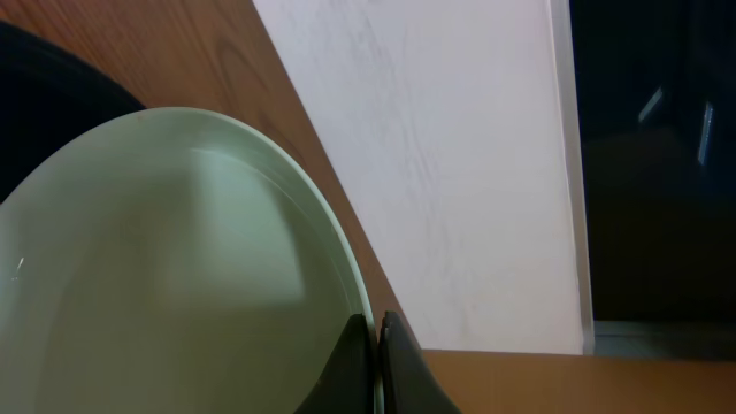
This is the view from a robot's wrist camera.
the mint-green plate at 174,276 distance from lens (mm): 140
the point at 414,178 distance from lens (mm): 624
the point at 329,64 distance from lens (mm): 533
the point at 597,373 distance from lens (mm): 779
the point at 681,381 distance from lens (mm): 730
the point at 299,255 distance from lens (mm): 129
